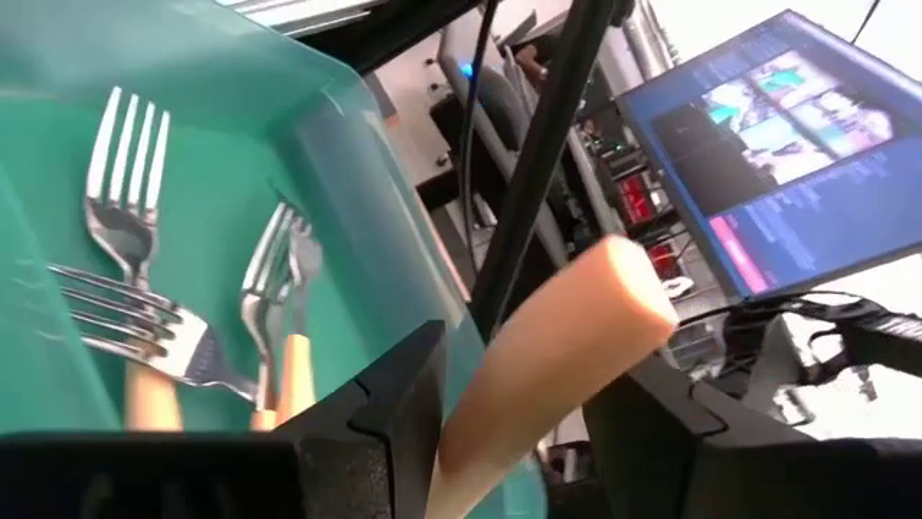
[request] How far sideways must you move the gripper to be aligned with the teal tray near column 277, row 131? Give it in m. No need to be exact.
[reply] left: 0.12 m
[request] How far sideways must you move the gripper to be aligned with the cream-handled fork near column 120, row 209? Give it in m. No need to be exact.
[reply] left: 0.13 m
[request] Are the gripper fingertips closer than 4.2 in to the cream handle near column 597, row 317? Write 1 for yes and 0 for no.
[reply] 1
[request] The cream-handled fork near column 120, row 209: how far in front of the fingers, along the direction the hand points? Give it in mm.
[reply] 65 mm
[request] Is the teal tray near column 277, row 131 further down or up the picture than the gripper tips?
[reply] up
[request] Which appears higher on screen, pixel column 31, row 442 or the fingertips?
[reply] the fingertips
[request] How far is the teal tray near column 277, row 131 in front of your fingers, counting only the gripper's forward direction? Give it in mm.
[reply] 170 mm
